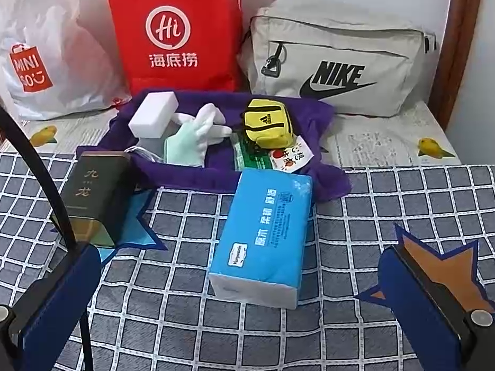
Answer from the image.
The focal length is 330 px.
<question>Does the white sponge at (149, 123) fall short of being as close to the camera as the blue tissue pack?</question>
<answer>yes</answer>
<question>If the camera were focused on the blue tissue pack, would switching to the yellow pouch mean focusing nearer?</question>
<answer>no</answer>
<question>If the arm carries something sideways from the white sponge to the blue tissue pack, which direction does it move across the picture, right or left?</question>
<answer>right</answer>
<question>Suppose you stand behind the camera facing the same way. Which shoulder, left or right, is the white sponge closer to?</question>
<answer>left</answer>
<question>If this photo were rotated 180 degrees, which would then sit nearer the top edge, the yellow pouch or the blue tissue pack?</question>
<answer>the blue tissue pack</answer>
